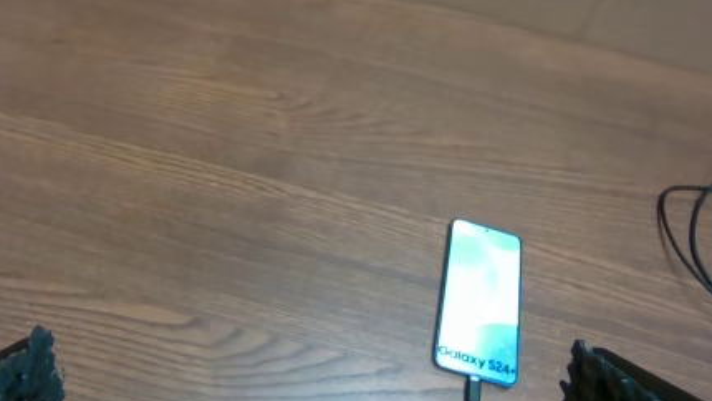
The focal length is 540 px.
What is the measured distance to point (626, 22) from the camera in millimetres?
783

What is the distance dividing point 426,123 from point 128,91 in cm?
34.5

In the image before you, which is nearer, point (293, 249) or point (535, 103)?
point (293, 249)

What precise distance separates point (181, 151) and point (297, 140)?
0.126 meters

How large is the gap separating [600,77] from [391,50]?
0.993 ft

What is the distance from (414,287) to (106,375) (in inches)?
11.05

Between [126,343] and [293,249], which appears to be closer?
[126,343]

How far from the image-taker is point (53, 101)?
1.800ft

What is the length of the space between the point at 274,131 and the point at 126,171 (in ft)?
0.530

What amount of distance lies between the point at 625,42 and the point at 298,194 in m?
0.571

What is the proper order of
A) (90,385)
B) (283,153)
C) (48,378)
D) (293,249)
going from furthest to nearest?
(283,153), (293,249), (90,385), (48,378)

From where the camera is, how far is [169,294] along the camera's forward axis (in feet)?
1.530

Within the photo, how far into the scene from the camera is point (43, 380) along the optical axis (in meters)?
0.090

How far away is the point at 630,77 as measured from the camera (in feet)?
2.574

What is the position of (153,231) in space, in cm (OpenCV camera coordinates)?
(-19.1, 2.9, 49.5)

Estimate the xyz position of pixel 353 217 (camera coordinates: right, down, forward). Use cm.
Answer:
(-0.4, 1.7, 55.1)

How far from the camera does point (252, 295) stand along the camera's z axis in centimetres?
48.3

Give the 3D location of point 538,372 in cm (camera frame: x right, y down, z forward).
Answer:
(16.4, 15.5, 50.5)

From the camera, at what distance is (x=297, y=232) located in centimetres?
52.8

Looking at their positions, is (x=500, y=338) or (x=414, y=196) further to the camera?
(x=414, y=196)

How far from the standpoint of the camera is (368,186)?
1.898ft

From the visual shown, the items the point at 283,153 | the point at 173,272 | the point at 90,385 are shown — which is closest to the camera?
the point at 90,385

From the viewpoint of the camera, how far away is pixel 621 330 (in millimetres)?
549
